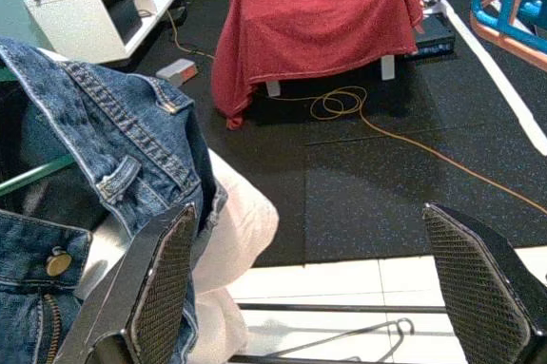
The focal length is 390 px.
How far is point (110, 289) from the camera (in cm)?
7.7
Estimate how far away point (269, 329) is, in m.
0.892
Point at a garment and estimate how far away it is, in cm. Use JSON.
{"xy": [320, 12], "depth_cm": 112.1}
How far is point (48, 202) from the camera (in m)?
0.269
